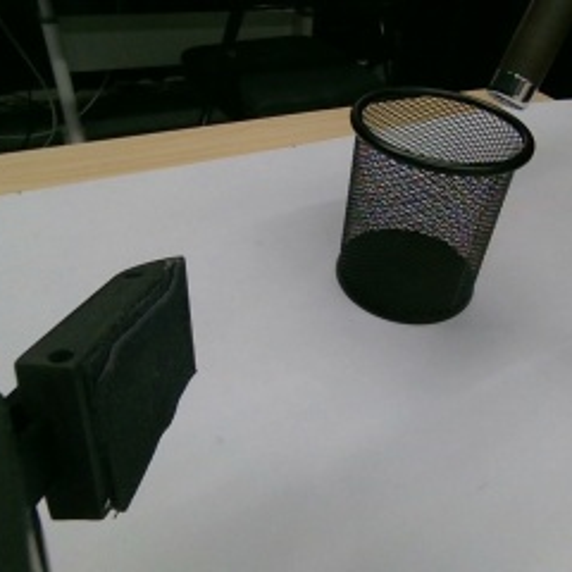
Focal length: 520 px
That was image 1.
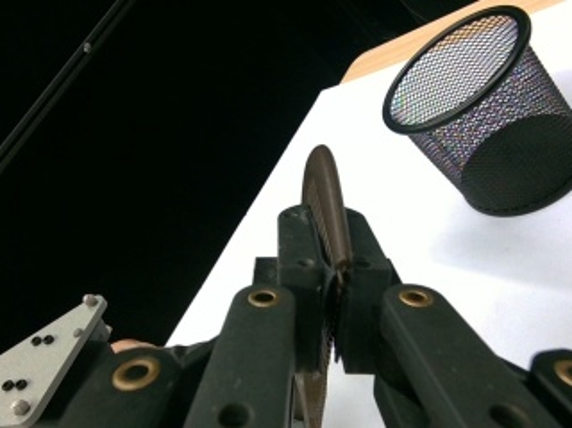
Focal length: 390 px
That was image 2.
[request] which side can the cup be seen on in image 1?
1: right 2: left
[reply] 1
